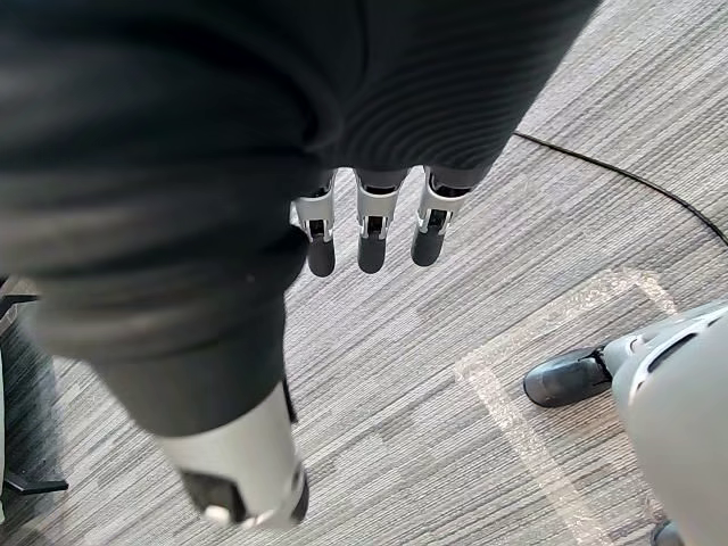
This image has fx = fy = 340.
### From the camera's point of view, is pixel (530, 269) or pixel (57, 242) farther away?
pixel (530, 269)

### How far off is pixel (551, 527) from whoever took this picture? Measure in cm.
50.2 cm

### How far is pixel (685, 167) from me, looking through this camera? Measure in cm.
47.8 cm

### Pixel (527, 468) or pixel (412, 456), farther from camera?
pixel (412, 456)

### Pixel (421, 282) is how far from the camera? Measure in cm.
63.4 cm

